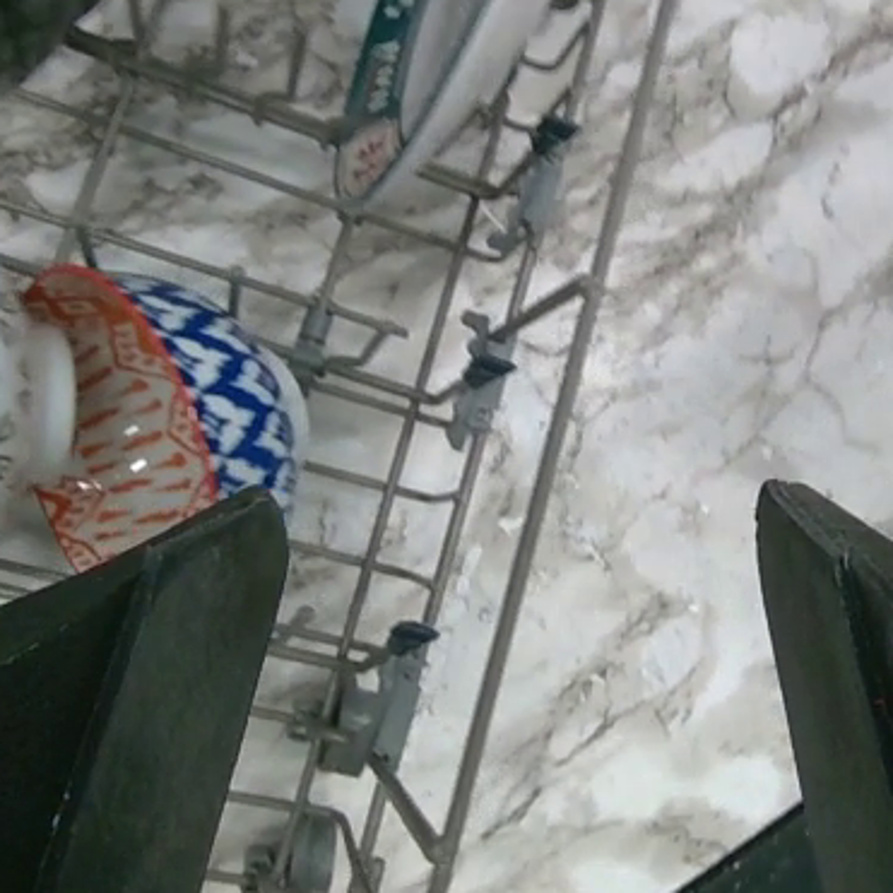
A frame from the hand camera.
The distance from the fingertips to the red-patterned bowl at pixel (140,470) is 15.0 centimeters.
